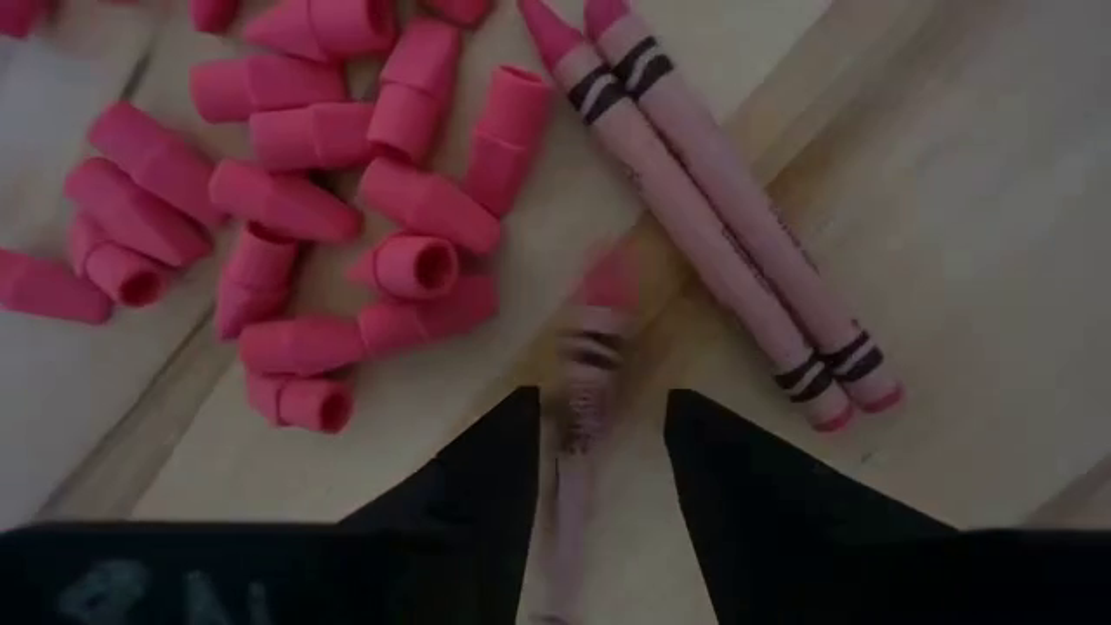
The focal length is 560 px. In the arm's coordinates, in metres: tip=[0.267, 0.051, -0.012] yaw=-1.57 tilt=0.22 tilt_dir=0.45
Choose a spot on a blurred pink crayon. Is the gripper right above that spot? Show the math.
Blurred pink crayon: pixel (587, 375)
Where the gripper would land: (611, 415)
Gap right in the image: about -0.004 m
Gap up in the image: about 0.009 m
Image right, in the arm's axes = (cos(yaw), sin(yaw)) = (cos(-1.57), sin(-1.57)) = (0.001, -1.000)
Image up, in the arm's axes = (-sin(yaw), cos(yaw)) = (1.000, 0.001)
Move = gap right * image right + gap up * image up = -0.004 * (0.001, -1.000) + 0.009 * (1.000, 0.001) = (0.009, 0.004) m
Target = tip + move = (0.267, 0.051) + (0.009, 0.004) = (0.276, 0.055) m
Distance to move = sqrt(0.009^2 + 0.004^2) = 0.010 m
Lined up (within 0.02 m)? 0.010 < 0.02, so yes
